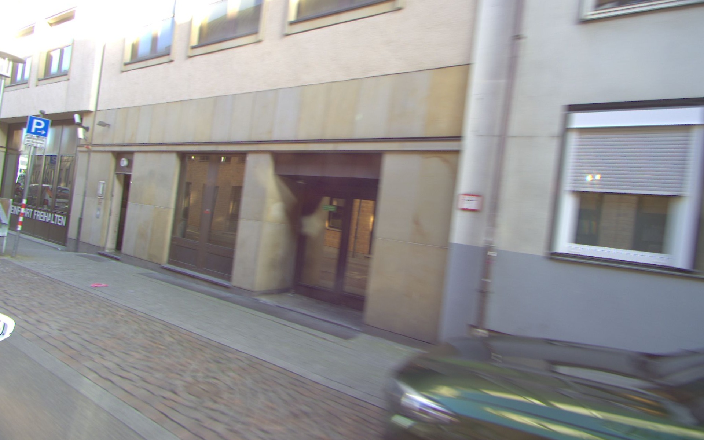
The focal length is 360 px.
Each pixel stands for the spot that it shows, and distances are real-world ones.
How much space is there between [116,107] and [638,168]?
462 inches

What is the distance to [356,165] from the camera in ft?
19.3

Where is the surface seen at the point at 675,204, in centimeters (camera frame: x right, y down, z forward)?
(328, -25, 369)

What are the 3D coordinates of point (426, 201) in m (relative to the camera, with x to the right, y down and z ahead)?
(1.03, -0.39, 5.13)

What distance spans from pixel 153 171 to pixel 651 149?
9476mm

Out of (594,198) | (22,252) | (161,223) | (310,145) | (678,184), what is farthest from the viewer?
(22,252)

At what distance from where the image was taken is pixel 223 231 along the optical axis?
8076 millimetres

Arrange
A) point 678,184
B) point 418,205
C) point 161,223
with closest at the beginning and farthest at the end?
point 678,184 → point 418,205 → point 161,223

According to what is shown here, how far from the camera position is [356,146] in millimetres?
5745

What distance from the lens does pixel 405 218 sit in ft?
17.3

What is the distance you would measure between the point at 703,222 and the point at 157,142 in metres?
9.92

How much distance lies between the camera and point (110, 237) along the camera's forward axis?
1019 centimetres

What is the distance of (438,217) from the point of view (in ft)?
16.5

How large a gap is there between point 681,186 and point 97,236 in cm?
1225

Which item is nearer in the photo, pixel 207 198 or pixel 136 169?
pixel 207 198

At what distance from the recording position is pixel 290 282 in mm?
7635

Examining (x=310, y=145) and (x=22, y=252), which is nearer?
(x=310, y=145)

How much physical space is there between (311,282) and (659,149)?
6084mm

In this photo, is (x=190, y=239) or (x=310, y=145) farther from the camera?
(x=190, y=239)

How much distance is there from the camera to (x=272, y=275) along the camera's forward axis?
23.4ft

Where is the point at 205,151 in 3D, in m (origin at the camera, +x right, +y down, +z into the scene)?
(-3.18, -1.62, 7.76)

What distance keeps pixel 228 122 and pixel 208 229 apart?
2216 mm

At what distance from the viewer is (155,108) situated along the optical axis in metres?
8.96
